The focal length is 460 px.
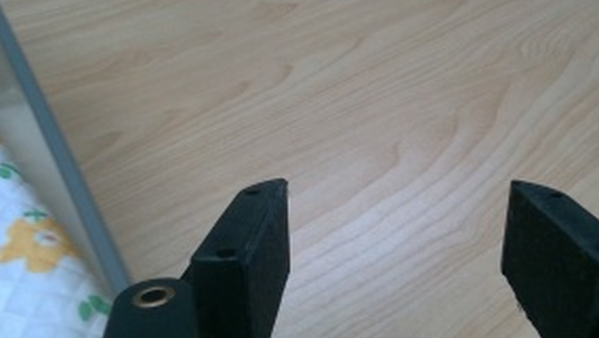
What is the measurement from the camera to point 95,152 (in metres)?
0.269

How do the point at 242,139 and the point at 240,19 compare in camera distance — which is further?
the point at 240,19

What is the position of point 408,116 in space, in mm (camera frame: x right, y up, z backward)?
(71, 34, -290)

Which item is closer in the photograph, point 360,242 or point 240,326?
point 240,326

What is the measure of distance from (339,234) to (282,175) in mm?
48

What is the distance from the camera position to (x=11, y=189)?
0.207 m

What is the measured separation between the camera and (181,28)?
13.49 inches

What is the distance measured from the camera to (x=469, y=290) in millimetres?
215

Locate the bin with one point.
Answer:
(43, 148)

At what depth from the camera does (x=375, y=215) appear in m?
0.242

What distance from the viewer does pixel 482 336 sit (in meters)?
0.200

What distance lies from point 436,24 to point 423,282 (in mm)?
225

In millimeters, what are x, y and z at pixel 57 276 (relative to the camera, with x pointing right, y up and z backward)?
(-93, -42, -186)

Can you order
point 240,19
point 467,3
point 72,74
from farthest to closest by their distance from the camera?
point 467,3
point 240,19
point 72,74

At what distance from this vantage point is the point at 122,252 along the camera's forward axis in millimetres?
230

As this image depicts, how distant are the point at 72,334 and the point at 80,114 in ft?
0.508

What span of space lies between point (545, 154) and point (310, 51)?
0.571 feet

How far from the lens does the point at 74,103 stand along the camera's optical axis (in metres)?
0.293
